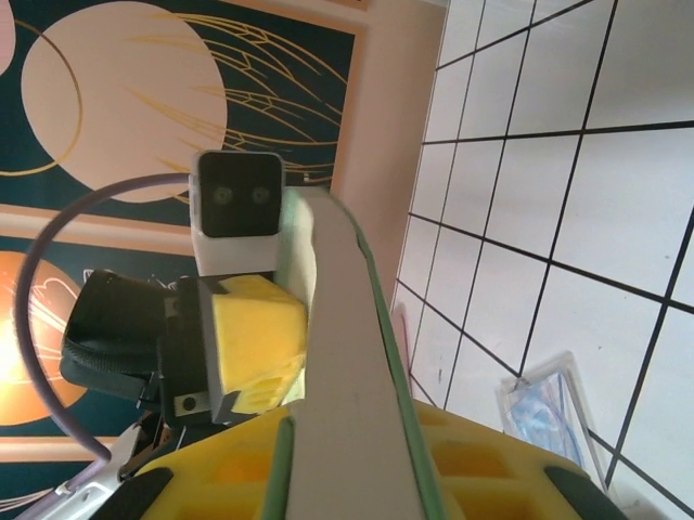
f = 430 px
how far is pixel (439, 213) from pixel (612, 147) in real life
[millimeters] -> 250 mm
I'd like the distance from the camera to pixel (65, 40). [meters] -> 0.535 m
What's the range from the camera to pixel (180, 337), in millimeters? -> 193 mm
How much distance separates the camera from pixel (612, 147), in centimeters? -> 29.0 cm
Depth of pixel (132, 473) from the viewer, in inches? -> 11.0 in
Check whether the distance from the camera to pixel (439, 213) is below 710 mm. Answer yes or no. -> yes
